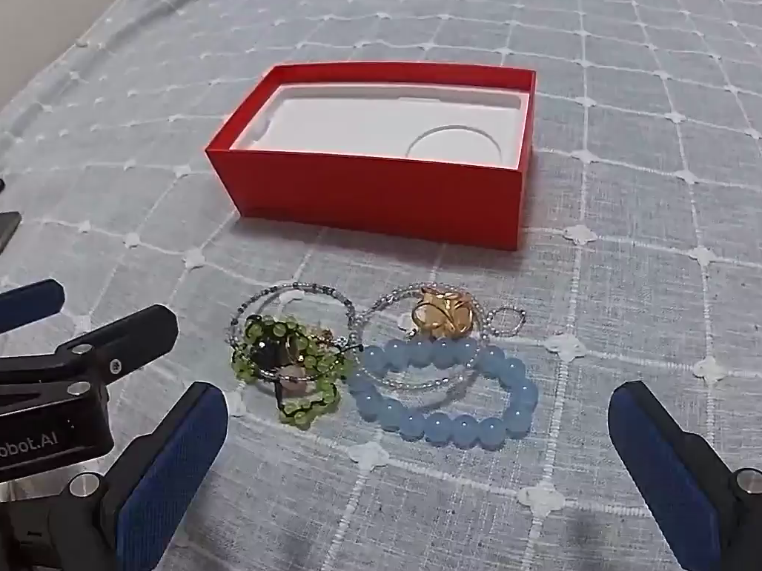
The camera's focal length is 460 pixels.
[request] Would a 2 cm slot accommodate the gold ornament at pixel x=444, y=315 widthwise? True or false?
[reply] false
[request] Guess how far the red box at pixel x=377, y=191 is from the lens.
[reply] 23.0 cm
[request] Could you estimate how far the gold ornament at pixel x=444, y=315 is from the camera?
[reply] 21.3 cm
